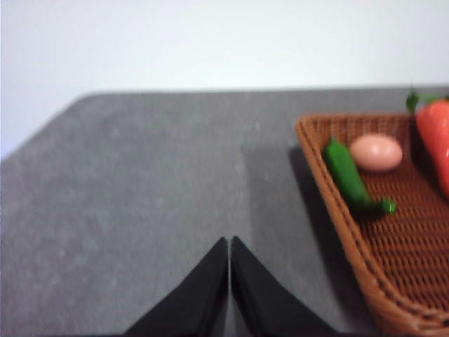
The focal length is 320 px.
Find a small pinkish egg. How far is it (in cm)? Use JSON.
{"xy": [377, 152], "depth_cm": 36.5}
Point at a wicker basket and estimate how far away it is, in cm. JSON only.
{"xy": [330, 190], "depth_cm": 26.9}
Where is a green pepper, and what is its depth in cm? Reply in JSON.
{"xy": [349, 176], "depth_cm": 33.2}
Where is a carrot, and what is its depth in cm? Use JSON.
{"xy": [435, 137], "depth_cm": 35.3}
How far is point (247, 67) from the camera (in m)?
0.688
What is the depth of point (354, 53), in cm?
67.9
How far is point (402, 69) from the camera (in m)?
0.701
